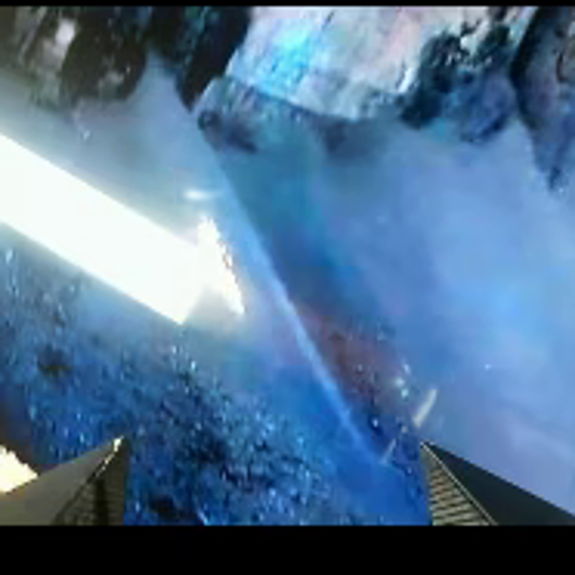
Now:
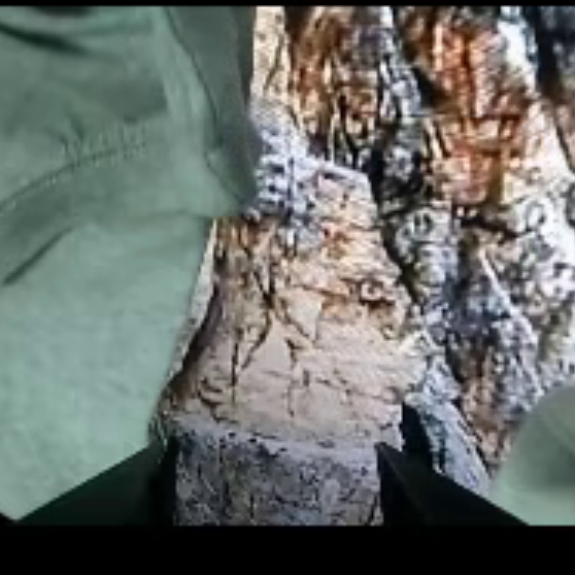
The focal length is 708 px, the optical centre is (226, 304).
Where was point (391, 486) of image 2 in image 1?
on the gripper
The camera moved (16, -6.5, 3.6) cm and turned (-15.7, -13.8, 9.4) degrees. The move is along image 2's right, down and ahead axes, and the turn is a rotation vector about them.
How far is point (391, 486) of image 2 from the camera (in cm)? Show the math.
In image 1: it moves with the camera, so can't triangulate
Depth by eye ≈ 17.8 cm
